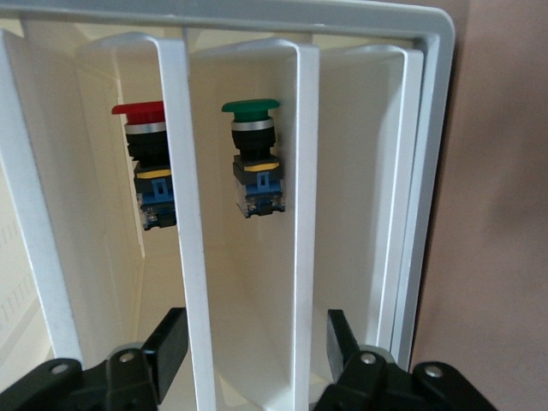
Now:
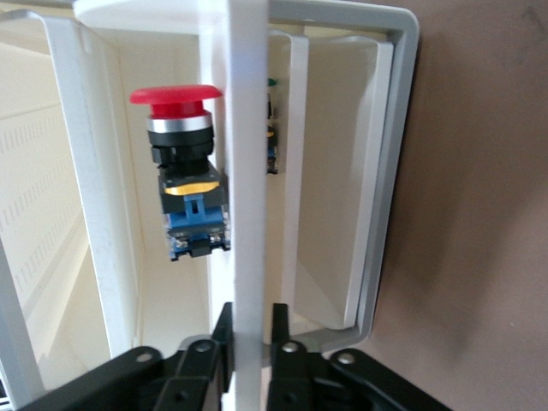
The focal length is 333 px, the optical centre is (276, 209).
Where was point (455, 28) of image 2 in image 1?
[506, 27]
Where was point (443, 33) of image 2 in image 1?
[488, 35]
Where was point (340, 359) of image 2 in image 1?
on the gripper
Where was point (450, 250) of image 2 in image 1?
[513, 309]
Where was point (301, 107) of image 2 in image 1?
[312, 132]
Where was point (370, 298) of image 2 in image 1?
[402, 356]
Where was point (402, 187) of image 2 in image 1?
[438, 224]
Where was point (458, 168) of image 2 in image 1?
[519, 203]
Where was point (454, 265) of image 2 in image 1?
[520, 329]
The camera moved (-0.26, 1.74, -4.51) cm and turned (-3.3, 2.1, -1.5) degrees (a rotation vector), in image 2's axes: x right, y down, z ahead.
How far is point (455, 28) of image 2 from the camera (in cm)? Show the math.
In image 1: (506, 27)
Lens distortion: small
Corrected for the turn = (506, 27) rotated by (3.3, -2.1, 1.5) degrees = (501, 12)
Shift in x = 501 - 455 = 46 px
Pixels from centre = 501 - 276 = 225 px
Depth = (focal length × move right - pixels from centre × move ahead) / shift = (333 × (-0.26) - 225 × (-4.51)) / 46 = (-86.58 - (-1014.75)) / 46 = 928.17 / 46 = 20.2 cm
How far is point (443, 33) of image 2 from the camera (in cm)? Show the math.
In image 1: (488, 35)
Lens distortion: small
Corrected for the turn = (488, 35) rotated by (3.3, -2.1, 1.5) degrees = (482, 20)
Shift in x = 482 - 443 = 39 px
Pixels from centre = 482 - 276 = 206 px
Depth = (focal length × move right - pixels from centre × move ahead) / shift = (333 × (-0.26) - 206 × (-4.51)) / 39 = (-86.58 - (-929.06)) / 39 = 842.48 / 39 = 21.6 cm
